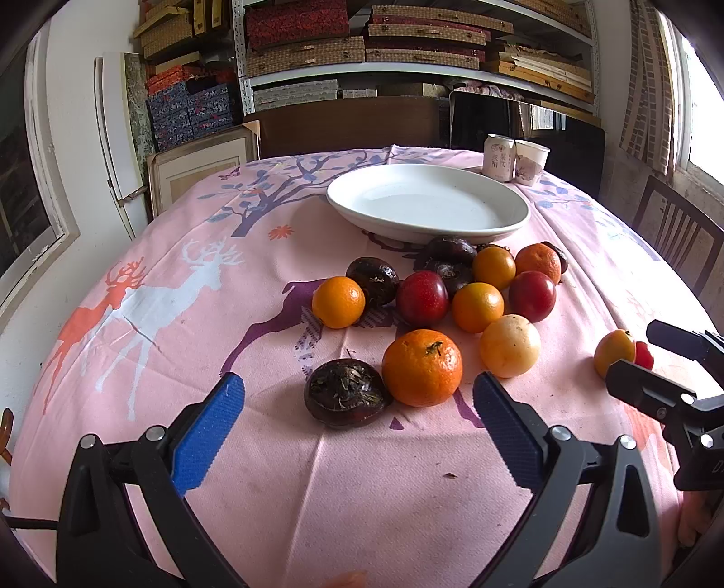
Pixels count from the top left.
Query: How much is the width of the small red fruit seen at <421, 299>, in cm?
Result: I'd put it at 3.7 cm.
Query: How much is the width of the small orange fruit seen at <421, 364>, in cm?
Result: I'd put it at 4.4 cm.
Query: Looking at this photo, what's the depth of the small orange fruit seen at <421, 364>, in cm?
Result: Somewhere near 13.7 cm.
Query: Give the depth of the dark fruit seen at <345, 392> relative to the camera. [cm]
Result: Around 13.6 cm.
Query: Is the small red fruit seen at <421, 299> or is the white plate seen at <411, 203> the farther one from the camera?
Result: That's the white plate.
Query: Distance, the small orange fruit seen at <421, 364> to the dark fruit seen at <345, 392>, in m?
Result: Estimated: 0.041 m.
